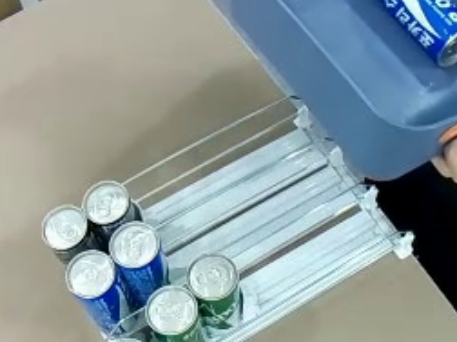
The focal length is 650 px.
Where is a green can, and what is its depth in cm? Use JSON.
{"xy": [214, 279], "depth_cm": 63.8}
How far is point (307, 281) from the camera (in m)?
0.788
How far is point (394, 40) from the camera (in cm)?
63.0
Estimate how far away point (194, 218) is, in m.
0.812
